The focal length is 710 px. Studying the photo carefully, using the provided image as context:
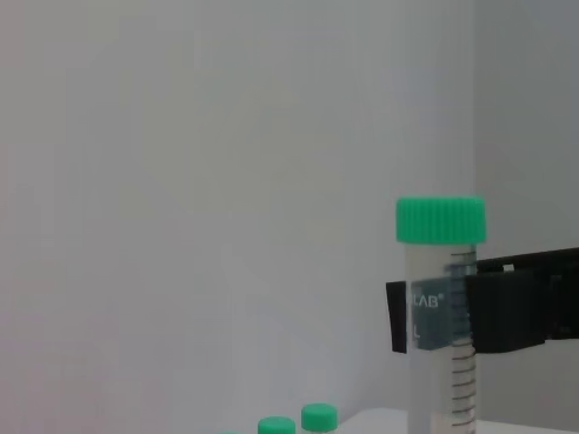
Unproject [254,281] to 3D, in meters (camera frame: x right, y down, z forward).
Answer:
(-0.030, 0.057, 0.629)

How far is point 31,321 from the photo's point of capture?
0.446 metres

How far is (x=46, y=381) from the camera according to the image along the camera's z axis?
45.5 cm

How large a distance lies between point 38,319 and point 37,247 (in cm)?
4.5

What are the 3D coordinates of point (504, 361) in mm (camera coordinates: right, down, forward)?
(270, 183, 927)

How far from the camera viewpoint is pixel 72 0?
1.553 ft

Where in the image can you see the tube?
(443, 272)

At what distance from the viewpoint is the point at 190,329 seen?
0.562 meters

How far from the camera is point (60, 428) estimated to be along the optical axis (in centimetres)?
46.4

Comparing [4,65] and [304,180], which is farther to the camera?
[304,180]

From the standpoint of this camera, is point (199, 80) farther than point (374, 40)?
No

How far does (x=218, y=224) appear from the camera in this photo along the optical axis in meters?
0.590

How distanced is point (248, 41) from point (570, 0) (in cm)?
47.5

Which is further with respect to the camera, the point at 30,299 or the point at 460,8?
the point at 460,8

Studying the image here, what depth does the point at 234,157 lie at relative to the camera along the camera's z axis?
60.9cm

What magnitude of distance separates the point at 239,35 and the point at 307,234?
0.662ft

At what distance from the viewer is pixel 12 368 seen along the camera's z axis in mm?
435

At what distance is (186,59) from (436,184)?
1.522 ft
